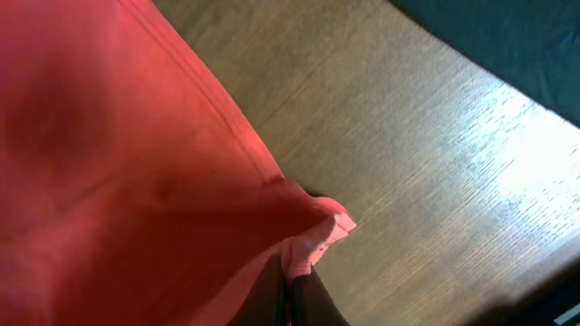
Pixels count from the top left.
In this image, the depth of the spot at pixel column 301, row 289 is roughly 69 mm.
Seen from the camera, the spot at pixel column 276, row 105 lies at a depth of 213 mm.
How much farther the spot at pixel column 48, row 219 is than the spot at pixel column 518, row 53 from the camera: 44 mm.
